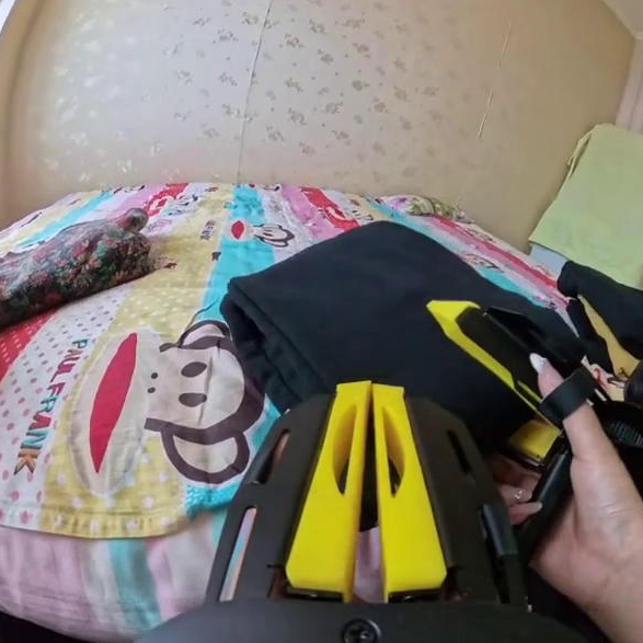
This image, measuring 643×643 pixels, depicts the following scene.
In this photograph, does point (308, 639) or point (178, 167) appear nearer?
point (308, 639)

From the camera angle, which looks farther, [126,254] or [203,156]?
[203,156]

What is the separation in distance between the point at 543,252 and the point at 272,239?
7.347 feet

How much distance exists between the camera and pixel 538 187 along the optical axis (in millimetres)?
1943

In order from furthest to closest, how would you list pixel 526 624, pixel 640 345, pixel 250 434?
pixel 640 345 → pixel 250 434 → pixel 526 624

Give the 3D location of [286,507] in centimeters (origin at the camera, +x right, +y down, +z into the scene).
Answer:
(-1.0, 4.5, 6.7)

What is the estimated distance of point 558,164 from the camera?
1.851 metres

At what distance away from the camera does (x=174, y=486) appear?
18.5 cm

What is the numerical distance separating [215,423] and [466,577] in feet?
0.761

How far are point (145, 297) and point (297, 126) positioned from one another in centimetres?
154.3

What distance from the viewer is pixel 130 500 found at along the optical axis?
0.176 metres

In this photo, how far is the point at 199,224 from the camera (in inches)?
31.01

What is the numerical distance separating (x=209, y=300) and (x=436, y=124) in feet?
6.218

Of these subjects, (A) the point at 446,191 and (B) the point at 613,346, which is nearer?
(B) the point at 613,346

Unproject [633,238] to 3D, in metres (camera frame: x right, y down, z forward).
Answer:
(1.975, -0.714, 1.352)

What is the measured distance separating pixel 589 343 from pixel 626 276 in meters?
1.652

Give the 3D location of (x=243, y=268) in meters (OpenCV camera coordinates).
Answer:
(-0.147, -0.102, 0.588)

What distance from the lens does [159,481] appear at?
0.619 ft

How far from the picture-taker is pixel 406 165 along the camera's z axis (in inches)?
69.81

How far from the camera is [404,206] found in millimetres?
1611

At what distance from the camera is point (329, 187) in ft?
5.811

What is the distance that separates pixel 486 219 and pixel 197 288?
218.3cm

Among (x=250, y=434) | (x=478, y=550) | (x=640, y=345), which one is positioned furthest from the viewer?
(x=640, y=345)
